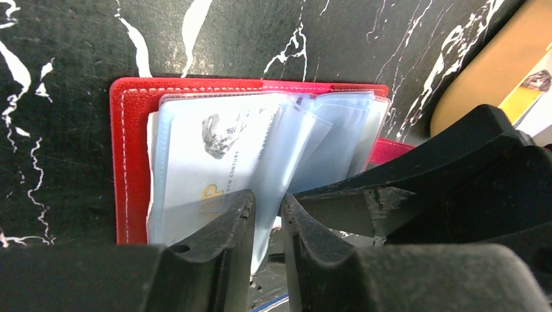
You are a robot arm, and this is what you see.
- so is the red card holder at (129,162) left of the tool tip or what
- Yep.
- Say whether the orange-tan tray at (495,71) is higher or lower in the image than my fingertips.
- In the image, the orange-tan tray at (495,71) appears higher than the fingertips.
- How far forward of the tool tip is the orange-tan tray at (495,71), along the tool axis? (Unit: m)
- Roughly 0.110 m.
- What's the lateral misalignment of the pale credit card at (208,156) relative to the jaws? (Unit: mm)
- 23 mm to the left, roughly.
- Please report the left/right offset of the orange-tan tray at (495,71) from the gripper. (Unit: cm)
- Best guess: 17.8 cm to the right.
